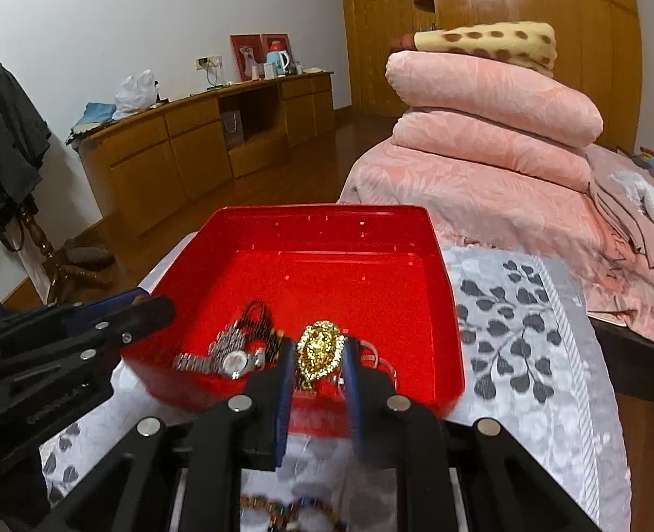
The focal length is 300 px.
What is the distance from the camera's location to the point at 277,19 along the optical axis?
2093mm

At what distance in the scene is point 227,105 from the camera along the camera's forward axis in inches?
66.09

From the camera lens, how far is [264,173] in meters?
1.94

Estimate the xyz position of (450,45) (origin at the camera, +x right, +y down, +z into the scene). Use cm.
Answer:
(35.1, -62.0, 61.6)

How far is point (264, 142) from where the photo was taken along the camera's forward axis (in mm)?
1903

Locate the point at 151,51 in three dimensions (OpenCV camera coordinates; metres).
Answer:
(-1.138, -1.433, 1.334)

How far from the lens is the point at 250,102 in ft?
6.29

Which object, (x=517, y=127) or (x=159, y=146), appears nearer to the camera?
(x=517, y=127)

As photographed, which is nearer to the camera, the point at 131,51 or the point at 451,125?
the point at 451,125

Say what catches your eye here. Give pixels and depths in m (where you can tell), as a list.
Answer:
- silver wristwatch (231,361): 0.240 m
- dark chain (256,319)
- long wooden cabinet (202,146): 1.524 m
- gold pendant (319,348): 0.120 m
- grey-white leaf-print cloth (513,306): 0.271 m

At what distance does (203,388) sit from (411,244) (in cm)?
26.7

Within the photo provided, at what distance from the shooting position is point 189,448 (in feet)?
0.19

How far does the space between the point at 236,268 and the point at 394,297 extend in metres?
0.19

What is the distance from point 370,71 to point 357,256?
3.76 m

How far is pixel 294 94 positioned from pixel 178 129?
1071 mm

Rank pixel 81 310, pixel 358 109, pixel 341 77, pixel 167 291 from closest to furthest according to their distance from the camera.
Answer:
pixel 81 310
pixel 167 291
pixel 341 77
pixel 358 109

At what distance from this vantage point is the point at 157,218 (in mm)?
1422

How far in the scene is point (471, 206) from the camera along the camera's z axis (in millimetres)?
609
